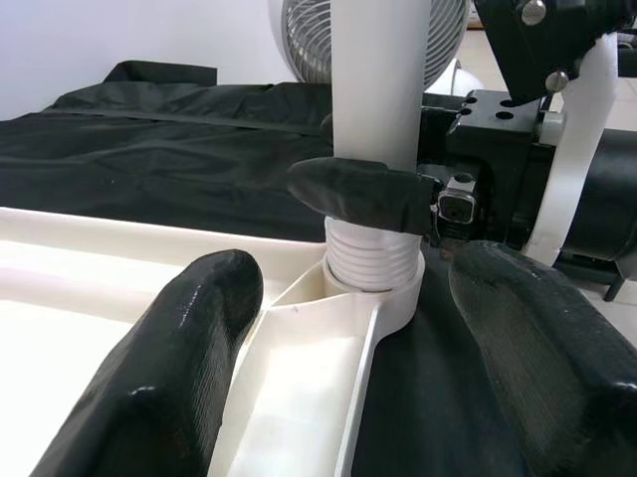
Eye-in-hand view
What's the camera depth reading for the spot at (206, 123)? (Unit: centimeters) Return JSON.
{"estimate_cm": 52.4}

How far from the camera would you say the socket @ (401, 306) is? (Unit: centimeters) Return JSON.
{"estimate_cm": 22.0}

What distance is there between the spot at (206, 123) and the socket @ (401, 306)? (Unit: centimeters) Return JSON.
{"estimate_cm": 40.6}

Can you tell me which is farther away, the spot at (37, 300) or the spot at (349, 178)? Return JSON.
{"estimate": "spot at (37, 300)"}

How far does the spot at (309, 258) lie from the point of view of this shot? (Unit: centimeters) Return JSON.
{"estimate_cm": 24.5}

I'm trying to figure out if the spot at (347, 278) or the spot at (16, 126) is closer to the camera. Which? Return JSON.
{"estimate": "spot at (347, 278)"}

